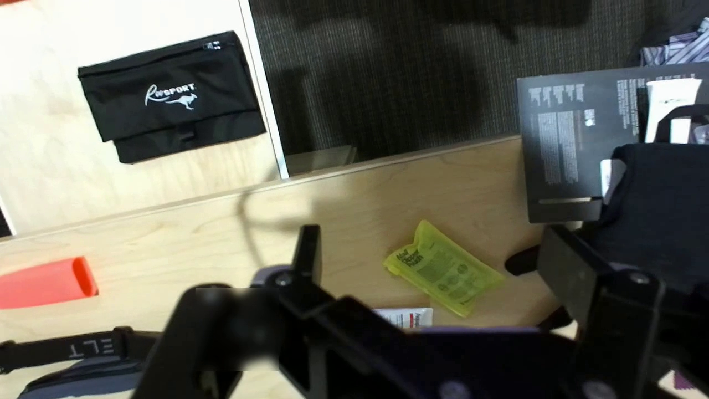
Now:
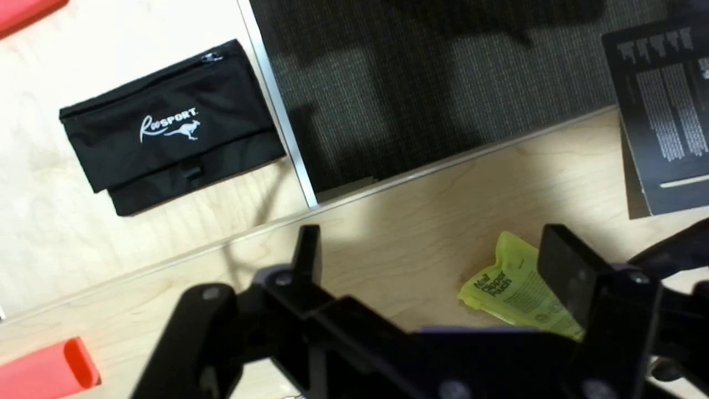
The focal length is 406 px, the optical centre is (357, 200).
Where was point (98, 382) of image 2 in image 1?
[96, 293]
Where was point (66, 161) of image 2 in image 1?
[79, 111]
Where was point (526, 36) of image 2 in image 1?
[512, 31]
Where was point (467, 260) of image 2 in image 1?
[394, 236]
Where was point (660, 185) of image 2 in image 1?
[539, 201]
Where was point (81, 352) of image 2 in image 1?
[85, 269]
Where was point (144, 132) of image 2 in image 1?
[149, 97]
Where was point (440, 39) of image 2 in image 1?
[433, 23]
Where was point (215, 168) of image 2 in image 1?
[206, 135]
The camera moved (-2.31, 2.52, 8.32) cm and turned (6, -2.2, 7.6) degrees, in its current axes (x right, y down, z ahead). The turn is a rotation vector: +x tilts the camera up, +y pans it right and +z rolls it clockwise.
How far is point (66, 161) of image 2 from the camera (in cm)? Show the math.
Match in image 1: (79, 111)
Lens distortion: small
With the camera's turn undone = (79, 111) rotated by (-6, 2.2, -7.6) degrees = (98, 191)
Disparity in x = 98 - 66 = 32 px
Pixels from centre = 98 - 357 = -259 px
Depth = (focal length * move right - pixels from centre * move ahead) / disparity = (406 * (-2.31) - (-259) * 8.32) / 32 = (-937.86 - (-2154.88)) / 32 = 1217.02 / 32 = 38.0 cm
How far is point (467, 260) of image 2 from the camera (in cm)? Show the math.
Match in image 1: (394, 236)
Lens distortion: small
With the camera's turn undone = (394, 236) rotated by (-6, 2.2, -7.6) degrees = (418, 273)
Disparity in x = 418 - 467 = -49 px
Pixels from centre = 418 - 357 = 61 px
Depth = (focal length * move right - pixels from centre * move ahead) / disparity = (406 * (-2.31) - 61 * 8.32) / (-49) = (-937.86 - 507.52) / (-49) = -1445.38 / (-49) = 29.5 cm
